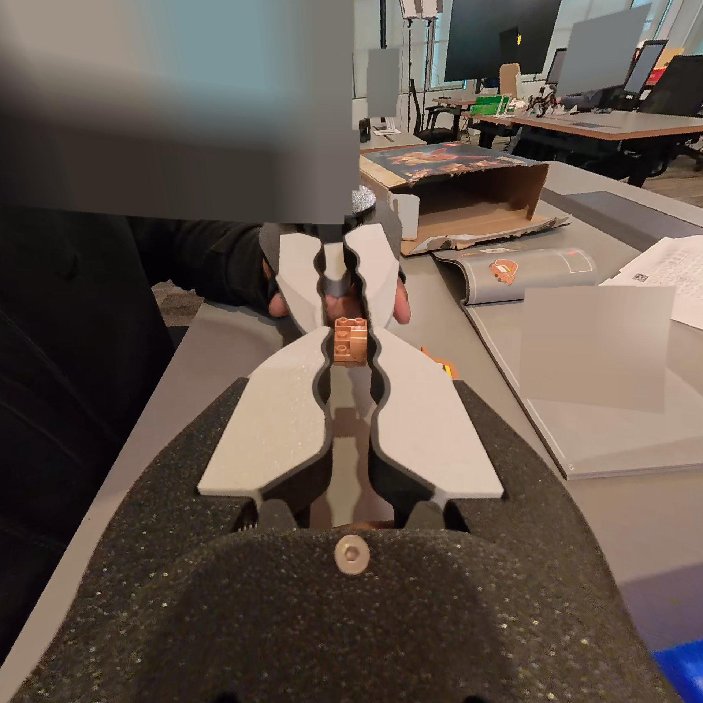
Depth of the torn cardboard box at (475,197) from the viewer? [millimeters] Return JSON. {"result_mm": 582}
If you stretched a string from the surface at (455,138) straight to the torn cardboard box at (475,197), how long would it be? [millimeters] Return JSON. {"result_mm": 4331}
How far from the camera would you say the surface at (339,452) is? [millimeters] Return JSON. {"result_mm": 205}
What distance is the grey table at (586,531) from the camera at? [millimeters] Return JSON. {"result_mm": 57}
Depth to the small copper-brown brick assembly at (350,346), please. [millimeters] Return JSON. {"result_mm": 142}
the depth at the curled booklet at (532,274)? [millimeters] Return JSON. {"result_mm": 294}
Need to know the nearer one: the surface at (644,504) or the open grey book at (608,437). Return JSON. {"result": "surface at (644,504)"}
